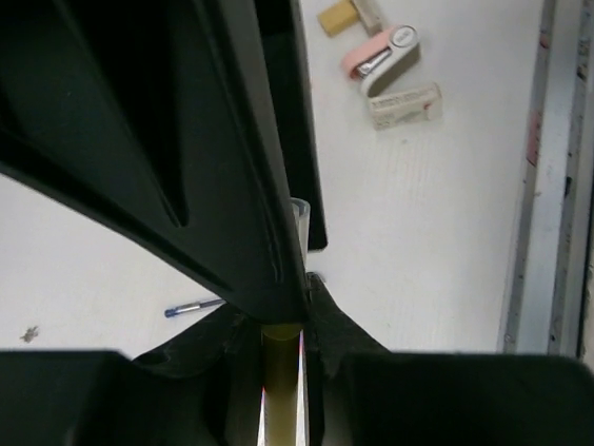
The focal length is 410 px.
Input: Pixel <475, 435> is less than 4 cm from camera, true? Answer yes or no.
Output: Yes
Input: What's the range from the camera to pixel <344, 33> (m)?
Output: Maybe 0.389 m.
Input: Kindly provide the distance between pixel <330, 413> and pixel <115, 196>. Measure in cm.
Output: They're about 5.8 cm apart.
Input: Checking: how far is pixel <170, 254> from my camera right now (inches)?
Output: 3.4 in from the camera.
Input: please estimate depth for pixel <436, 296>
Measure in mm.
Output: Approximately 312 mm.
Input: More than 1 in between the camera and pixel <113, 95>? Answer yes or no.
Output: Yes
